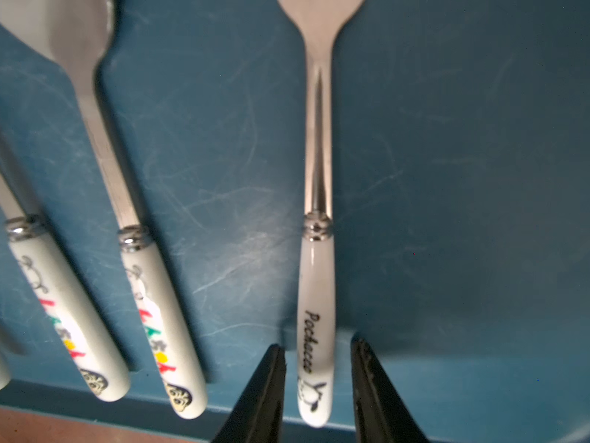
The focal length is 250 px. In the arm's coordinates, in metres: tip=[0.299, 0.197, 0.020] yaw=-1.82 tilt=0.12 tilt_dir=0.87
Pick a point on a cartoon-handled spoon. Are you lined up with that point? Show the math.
Cartoon-handled spoon: pixel (146, 277)
Spot straight below the gripper: (324, 360)
Error right in the picture ≈ -0.060 m
Error up in the picture ≈ 0.033 m
Picture right, in the arm's axes = (cos(yaw), sin(yaw)) = (cos(-1.82), sin(-1.82)) = (-0.247, -0.969)
Picture up, in the arm's axes = (-sin(yaw), cos(yaw)) = (0.969, -0.247)
Move = error right * picture right + error up * picture up = -0.060 * (-0.247, -0.969) + 0.033 * (0.969, -0.247) = (0.047, 0.050) m
New position = tip + move = (0.299, 0.197) + (0.047, 0.050) = (0.346, 0.247) m
Distance to move = sqrt(0.047^2 + 0.050^2) = 0.069 m
Lined up (within 0.02 m)? 0.069 >= 0.02, so no
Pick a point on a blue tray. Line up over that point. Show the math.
Blue tray: pixel (514, 191)
Spot straight below the gripper: (324, 360)
Error right in the picture ≈ 0.051 m
Error up in the picture ≈ 0.064 m
Picture right, in the arm's axes = (cos(yaw), sin(yaw)) = (cos(-1.82), sin(-1.82)) = (-0.247, -0.969)
Picture up, in the arm's axes = (-sin(yaw), cos(yaw)) = (0.969, -0.247)
Move = error right * picture right + error up * picture up = 0.051 * (-0.247, -0.969) + 0.064 * (0.969, -0.247) = (0.049, -0.065) m
New position = tip + move = (0.299, 0.197) + (0.049, -0.065) = (0.348, 0.132) m
Distance to move = sqrt(0.049^2 + (-0.065)^2) = 0.081 m
Lined up before moving (within 0.02 m)? 0.081 >= 0.02, so no
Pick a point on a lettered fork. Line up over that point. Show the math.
Lettered fork: pixel (317, 153)
Spot straight below the gripper: (324, 360)
Error right in the picture ≈ -0.003 m
Error up in the picture ≈ 0.073 m
Picture right, in the arm's axes = (cos(yaw), sin(yaw)) = (cos(-1.82), sin(-1.82)) = (-0.247, -0.969)
Picture up, in the arm's axes = (-sin(yaw), cos(yaw)) = (0.969, -0.247)
Move = error right * picture right + error up * picture up = -0.003 * (-0.247, -0.969) + 0.073 * (0.969, -0.247) = (0.071, -0.015) m
New position = tip + move = (0.299, 0.197) + (0.071, -0.015) = (0.370, 0.182) m
Distance to move = sqrt(0.071^2 + (-0.015)^2) = 0.073 m
Lined up before moving (within 0.02 m)? 0.073 >= 0.02, so no
